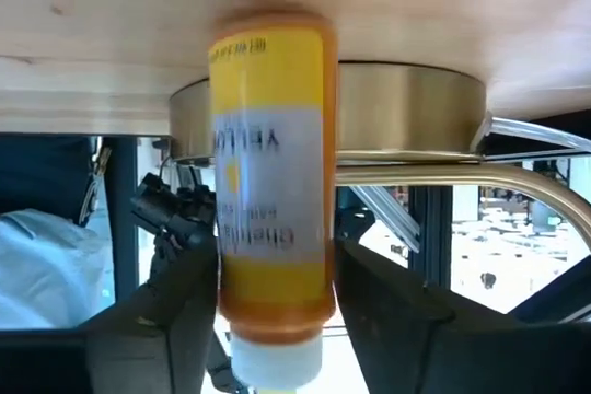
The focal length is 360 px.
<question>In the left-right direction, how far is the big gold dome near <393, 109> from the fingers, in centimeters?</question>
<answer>Right 3.9 cm.</answer>
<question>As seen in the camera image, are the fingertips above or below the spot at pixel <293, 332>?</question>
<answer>Above.</answer>
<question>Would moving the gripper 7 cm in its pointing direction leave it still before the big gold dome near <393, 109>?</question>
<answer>No.</answer>
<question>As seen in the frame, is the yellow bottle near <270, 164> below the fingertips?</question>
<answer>No.</answer>
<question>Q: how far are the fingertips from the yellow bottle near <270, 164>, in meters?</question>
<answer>0.035 m.</answer>
